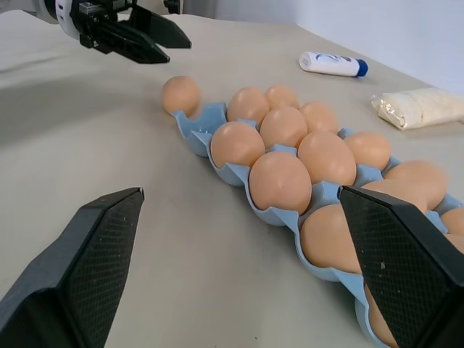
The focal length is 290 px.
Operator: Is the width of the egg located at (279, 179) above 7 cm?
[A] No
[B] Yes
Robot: [A] No
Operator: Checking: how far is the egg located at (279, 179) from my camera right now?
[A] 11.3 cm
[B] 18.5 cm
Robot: [B] 18.5 cm
